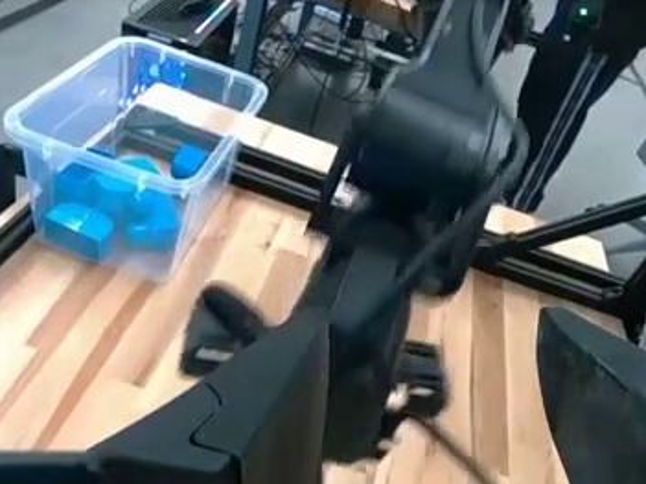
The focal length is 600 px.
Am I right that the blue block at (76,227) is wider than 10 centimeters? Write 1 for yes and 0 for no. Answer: 0
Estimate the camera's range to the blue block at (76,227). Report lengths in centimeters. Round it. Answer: The depth is 60 centimeters.
